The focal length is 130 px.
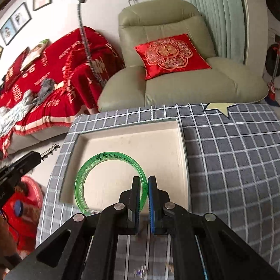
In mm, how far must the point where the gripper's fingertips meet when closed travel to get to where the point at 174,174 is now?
156

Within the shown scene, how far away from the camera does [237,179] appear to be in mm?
216

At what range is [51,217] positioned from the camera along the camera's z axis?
265mm

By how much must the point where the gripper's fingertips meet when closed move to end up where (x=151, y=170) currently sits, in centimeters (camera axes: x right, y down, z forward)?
(2.2, 2.2, 15.6)

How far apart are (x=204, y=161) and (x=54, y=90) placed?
1.459m

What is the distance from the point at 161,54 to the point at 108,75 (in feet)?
1.787

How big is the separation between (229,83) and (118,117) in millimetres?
586

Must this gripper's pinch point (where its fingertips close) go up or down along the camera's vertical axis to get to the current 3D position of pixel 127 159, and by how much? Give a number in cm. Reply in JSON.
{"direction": "up", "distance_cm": 2.4}

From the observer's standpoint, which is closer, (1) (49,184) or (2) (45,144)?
(1) (49,184)

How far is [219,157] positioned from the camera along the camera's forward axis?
0.849ft

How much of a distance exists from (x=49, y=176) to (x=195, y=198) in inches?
55.89

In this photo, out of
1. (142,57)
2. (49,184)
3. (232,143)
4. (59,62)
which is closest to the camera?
(232,143)

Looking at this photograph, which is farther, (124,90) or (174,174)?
(124,90)

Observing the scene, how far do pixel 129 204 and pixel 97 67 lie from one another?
1.083 m

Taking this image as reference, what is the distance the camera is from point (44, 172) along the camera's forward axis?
115.7cm

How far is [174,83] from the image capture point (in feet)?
2.057

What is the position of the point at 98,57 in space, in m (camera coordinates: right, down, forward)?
(-0.356, -0.703, 0.937)

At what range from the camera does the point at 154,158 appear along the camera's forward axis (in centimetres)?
29.9

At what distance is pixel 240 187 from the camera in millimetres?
204

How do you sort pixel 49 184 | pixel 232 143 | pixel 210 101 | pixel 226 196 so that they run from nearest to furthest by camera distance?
1. pixel 226 196
2. pixel 232 143
3. pixel 49 184
4. pixel 210 101

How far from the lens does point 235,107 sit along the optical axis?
12.94 inches

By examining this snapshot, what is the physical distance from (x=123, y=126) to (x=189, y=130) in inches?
6.73

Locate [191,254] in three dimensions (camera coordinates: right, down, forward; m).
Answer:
(0.021, 0.047, 0.036)

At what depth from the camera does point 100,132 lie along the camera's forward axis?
0.364 m

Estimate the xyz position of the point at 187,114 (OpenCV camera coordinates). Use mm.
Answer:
(137, -75, 360)

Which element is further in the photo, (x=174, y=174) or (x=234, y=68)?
(x=234, y=68)

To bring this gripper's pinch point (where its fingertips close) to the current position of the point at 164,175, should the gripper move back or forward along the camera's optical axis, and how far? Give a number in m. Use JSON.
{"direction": "forward", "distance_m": 0.141}
